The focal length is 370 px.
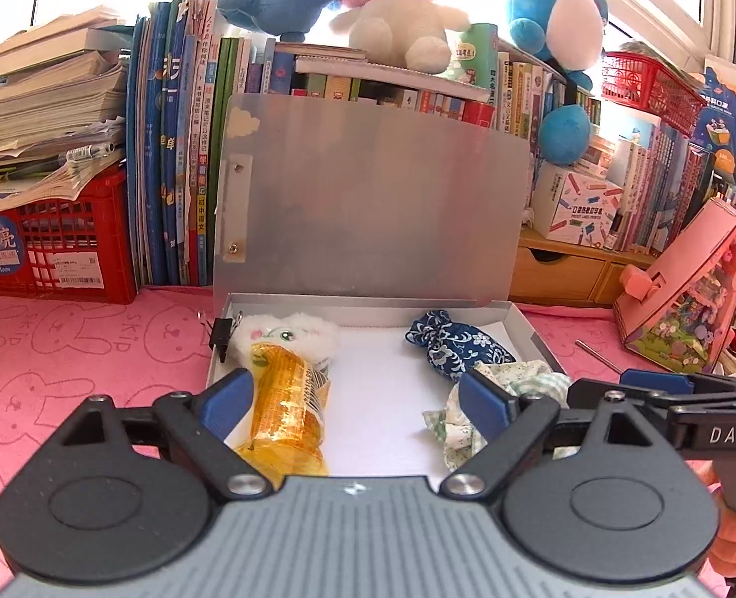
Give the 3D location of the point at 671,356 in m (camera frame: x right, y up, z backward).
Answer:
(0.425, -0.084, -0.385)

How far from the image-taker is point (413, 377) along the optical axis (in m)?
0.318

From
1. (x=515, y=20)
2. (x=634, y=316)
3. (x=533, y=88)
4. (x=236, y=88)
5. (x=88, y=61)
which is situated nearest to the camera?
(x=88, y=61)

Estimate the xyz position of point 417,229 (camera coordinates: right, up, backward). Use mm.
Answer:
(50, 70, -364)

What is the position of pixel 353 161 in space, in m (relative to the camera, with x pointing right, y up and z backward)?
(-0.013, 0.129, -0.331)

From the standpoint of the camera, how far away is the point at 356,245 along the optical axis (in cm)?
35.7

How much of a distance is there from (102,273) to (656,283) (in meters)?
0.686

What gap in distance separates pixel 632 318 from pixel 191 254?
21.88 inches

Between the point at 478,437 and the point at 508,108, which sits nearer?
the point at 478,437

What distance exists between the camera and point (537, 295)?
0.465m

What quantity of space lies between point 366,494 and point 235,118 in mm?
327

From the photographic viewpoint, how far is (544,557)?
0.134 feet

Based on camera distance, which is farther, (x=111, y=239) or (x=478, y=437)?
(x=111, y=239)

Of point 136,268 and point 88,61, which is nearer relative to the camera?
point 88,61

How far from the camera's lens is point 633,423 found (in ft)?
0.246

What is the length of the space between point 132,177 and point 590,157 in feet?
1.754

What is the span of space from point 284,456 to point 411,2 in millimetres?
454

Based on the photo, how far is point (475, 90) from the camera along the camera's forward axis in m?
0.331

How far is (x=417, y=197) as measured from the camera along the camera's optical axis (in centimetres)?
35.5

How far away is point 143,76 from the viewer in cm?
23.3

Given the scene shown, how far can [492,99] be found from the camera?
1.198ft

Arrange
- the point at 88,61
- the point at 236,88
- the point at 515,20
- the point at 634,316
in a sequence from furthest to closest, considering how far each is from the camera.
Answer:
1. the point at 634,316
2. the point at 515,20
3. the point at 236,88
4. the point at 88,61

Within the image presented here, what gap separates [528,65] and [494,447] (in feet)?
1.529
